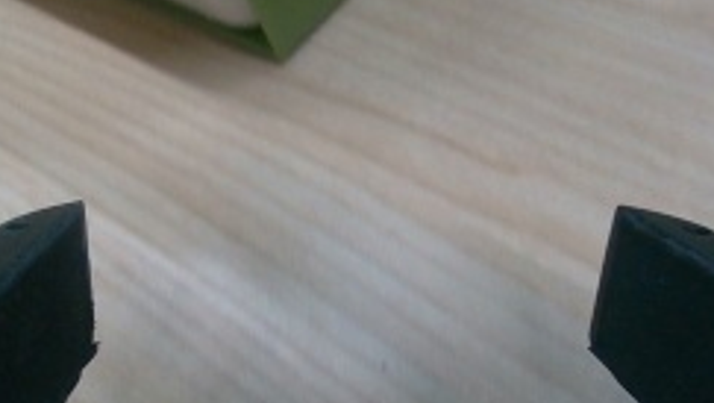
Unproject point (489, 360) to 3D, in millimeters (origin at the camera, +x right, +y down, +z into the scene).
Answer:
(26, 32, 131)

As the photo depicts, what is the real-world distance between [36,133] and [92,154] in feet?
0.056

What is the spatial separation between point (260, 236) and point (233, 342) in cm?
2.6

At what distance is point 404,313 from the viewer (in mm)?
135

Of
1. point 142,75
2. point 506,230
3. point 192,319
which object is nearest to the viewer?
point 192,319

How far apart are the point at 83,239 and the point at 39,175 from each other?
7.5 centimetres

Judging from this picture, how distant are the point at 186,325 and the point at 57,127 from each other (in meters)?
0.068

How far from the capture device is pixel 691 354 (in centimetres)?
8.2

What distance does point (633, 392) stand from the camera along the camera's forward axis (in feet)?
0.300

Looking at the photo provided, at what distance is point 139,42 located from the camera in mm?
178

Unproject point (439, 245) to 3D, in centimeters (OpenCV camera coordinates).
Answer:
(1.8, 1.0, 14.6)

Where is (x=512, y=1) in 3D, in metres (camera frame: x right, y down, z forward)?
(0.046, -0.061, 0.201)

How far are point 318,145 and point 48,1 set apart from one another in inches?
3.97

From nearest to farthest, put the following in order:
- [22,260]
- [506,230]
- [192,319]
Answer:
[22,260]
[192,319]
[506,230]

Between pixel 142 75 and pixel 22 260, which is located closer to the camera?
pixel 22 260

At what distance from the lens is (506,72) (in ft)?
0.596

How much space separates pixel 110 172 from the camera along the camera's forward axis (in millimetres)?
150

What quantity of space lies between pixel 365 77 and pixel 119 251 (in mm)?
81

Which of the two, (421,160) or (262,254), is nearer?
(262,254)

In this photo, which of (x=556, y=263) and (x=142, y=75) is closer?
(x=556, y=263)

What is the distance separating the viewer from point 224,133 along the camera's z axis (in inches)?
6.30

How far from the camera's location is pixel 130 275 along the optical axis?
5.27 inches

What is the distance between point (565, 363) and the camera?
0.432 feet
